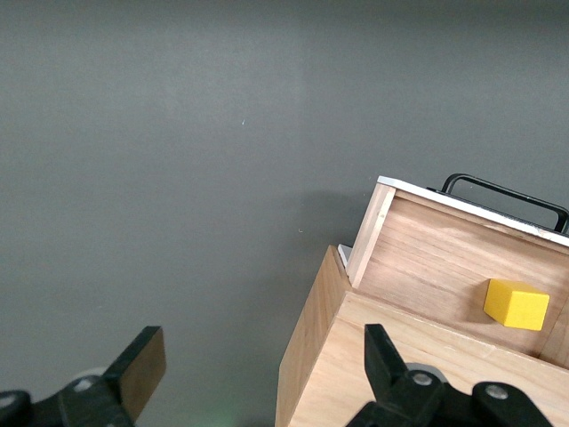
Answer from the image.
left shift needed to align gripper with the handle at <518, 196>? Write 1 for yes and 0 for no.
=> 0
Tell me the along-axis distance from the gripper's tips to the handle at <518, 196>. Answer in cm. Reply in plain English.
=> Moving straight along its axis, the tool tip reaches the level of the handle at <518, 196> after 26.9 centimetres.
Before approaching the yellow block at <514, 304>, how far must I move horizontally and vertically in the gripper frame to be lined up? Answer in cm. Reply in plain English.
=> To line the gripper up with the yellow block at <514, 304> in its own frame, it should move 29.6 centimetres right and 7.1 centimetres down.
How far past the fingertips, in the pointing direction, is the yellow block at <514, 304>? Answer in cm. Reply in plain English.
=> Counting only the direction the gripper points, the yellow block at <514, 304> is ahead of the jaw tips by 26.2 centimetres.
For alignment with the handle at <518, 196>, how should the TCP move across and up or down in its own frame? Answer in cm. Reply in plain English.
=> Aligning the claw with the handle at <518, 196> in the gripper frame takes 29.8 centimetres right and 6.5 centimetres up.
